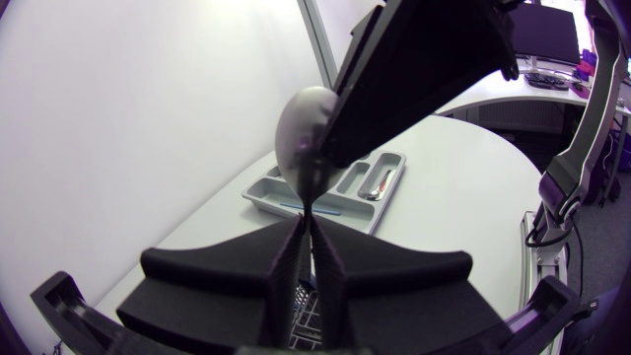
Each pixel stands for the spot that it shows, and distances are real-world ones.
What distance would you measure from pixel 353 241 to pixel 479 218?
0.430 metres

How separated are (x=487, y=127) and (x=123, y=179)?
8.401 ft

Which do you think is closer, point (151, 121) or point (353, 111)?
point (353, 111)

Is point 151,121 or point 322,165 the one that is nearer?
point 322,165

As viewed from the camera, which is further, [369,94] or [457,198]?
[457,198]

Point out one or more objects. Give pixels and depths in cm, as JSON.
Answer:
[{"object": "spoon", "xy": [308, 143], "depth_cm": 8.4}]

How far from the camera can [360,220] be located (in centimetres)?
45.1

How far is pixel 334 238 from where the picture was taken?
68 millimetres

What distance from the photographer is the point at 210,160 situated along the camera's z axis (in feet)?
2.465

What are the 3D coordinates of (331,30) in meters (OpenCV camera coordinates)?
(0.172, -0.879, 1.315)

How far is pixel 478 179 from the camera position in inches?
16.22

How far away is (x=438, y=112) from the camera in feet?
2.553

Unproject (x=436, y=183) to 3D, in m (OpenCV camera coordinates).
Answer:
(0.306, 0.054, 0.461)

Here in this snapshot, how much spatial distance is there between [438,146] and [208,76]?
80.1 cm

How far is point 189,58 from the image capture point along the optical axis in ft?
2.121

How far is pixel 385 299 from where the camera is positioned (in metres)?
0.037

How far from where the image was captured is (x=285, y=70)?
3.290 feet

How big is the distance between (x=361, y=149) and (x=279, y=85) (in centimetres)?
98.6
